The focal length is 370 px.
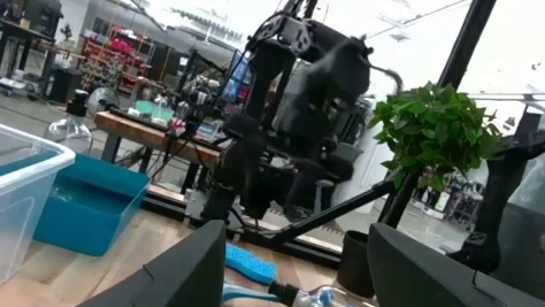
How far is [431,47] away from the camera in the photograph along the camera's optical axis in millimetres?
4364

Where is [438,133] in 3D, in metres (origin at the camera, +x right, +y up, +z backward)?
(0.276, 0.032, -0.623)

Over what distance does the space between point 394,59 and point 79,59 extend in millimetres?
3900

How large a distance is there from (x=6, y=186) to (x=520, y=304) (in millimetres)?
330

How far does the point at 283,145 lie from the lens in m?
0.505

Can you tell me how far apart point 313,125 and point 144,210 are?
43.4 cm

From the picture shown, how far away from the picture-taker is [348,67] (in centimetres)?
46.0

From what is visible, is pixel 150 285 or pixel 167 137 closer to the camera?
pixel 150 285

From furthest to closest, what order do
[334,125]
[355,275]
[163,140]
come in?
1. [163,140]
2. [355,275]
3. [334,125]

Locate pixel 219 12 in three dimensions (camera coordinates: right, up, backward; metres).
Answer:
(-0.686, 1.801, -4.867)

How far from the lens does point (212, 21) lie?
4.870 metres

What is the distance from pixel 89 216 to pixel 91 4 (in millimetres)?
5076

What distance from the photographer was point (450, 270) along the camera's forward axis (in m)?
0.074

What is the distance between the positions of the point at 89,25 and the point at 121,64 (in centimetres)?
63.0

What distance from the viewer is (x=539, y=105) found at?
3.651 metres

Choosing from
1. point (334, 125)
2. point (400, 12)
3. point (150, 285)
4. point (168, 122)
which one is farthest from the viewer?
point (400, 12)

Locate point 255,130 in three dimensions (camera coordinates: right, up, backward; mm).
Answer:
(-22, 30, -494)

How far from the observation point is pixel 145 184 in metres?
0.749

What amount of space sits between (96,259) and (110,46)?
15.942 feet

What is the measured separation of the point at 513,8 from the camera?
3.404 meters

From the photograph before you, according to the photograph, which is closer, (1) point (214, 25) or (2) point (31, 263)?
(2) point (31, 263)

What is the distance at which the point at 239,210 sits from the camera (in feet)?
2.772

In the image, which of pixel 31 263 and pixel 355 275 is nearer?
pixel 31 263
